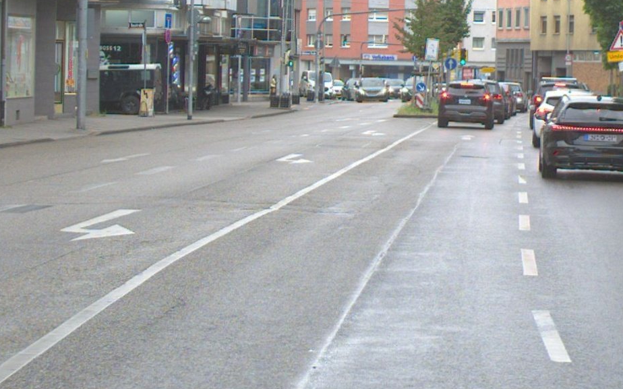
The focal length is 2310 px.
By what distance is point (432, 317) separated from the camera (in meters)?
16.0

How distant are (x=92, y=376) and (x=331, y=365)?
1.68 m

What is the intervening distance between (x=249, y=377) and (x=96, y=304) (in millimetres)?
3494

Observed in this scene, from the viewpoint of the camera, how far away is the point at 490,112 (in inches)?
3005

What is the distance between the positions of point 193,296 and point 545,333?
2670 millimetres

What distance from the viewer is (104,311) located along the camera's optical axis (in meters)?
15.2

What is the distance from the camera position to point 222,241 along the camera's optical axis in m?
21.7

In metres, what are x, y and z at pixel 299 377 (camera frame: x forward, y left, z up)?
(12.66, 0.07, -0.99)

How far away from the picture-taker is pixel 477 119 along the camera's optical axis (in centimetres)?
7672

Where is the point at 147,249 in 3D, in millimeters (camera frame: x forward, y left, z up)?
(20392, 1446, -478)

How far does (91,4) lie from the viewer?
246ft

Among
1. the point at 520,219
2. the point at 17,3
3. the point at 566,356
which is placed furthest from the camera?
the point at 17,3

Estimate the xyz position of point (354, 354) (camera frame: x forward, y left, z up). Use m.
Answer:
(13.72, -0.26, -0.94)

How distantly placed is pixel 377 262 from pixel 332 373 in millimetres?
7416

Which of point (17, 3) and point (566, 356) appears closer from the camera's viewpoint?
point (566, 356)

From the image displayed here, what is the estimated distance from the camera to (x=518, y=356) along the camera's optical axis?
13968mm

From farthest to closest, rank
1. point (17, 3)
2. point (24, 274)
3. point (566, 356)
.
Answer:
point (17, 3)
point (24, 274)
point (566, 356)

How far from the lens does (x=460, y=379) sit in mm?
12692

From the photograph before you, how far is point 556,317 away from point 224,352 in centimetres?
376

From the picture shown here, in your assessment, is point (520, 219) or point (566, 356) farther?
point (520, 219)

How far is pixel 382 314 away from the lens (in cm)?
1649

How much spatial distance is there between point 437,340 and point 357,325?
0.79 meters
